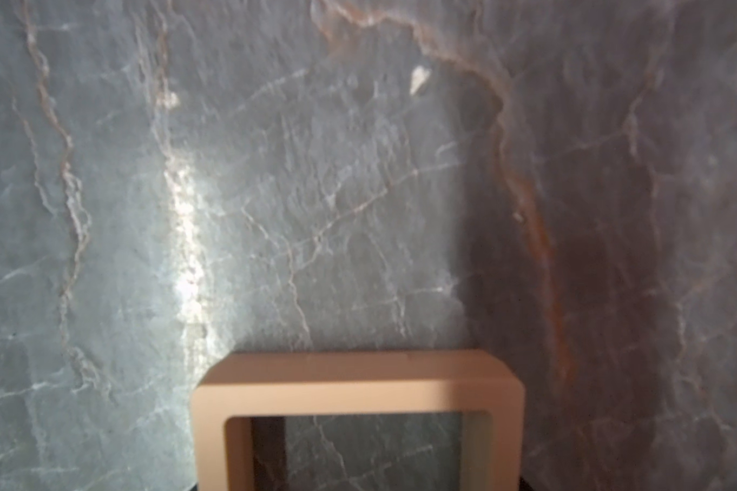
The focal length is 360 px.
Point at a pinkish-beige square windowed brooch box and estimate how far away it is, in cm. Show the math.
Pixel: (252, 385)
Endpoints: (198, 486), (518, 486)
Apparent size = 518 − 198 = 320 px
True size ≈ 6.7 cm
Distance from the camera = focal length × true size ÷ apparent size = 360 × 6.7 ÷ 320 = 7.5 cm
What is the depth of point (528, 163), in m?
0.089
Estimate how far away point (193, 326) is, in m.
0.092
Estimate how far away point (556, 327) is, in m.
0.095
